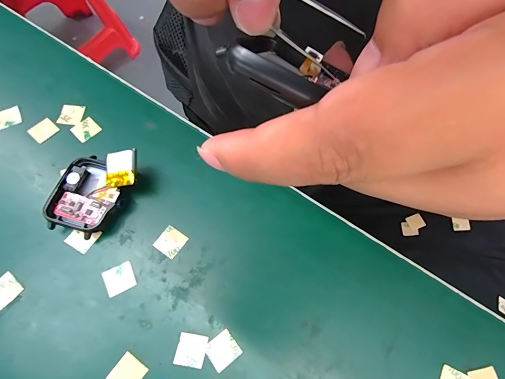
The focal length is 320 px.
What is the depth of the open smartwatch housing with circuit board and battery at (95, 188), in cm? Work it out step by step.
Edge pixels: (135, 148), (82, 232)
Physical size ≈ 5.9 cm
Apparent size = sqrt((135 - 82)^2 + (232 - 148)^2) = 99 px
Depth = focal length * physical size / apparent size = 320 * 5.9 / 99 = 19.1 cm
